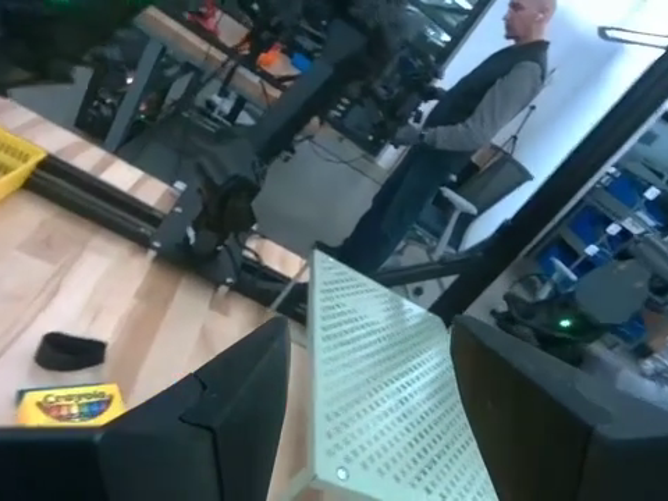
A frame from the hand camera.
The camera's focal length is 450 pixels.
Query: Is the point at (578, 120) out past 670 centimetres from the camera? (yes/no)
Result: No.
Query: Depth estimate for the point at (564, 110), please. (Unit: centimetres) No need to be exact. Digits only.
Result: 448
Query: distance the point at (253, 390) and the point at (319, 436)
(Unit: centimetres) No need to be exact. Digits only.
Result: 29
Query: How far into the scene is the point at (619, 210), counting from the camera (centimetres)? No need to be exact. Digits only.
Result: 458
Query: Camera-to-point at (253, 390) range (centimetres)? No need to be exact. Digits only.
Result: 7
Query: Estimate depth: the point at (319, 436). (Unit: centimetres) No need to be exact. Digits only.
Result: 34
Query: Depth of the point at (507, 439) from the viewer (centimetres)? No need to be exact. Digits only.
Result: 8
